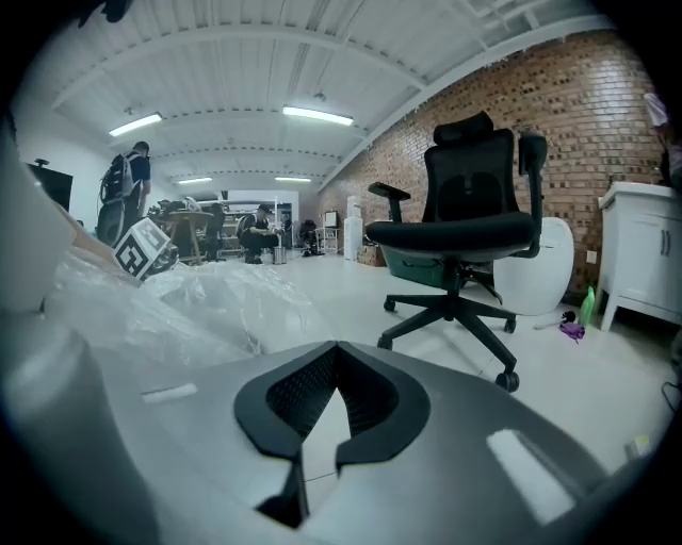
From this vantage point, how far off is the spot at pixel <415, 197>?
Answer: About 205.6 cm.
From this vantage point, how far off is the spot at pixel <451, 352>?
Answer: About 47.3 cm.
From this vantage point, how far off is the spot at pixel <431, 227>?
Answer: About 36.5 cm.
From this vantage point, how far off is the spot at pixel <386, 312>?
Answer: About 85.7 cm.
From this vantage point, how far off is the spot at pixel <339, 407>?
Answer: About 31.9 cm.
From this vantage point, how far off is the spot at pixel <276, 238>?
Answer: About 292.2 cm.
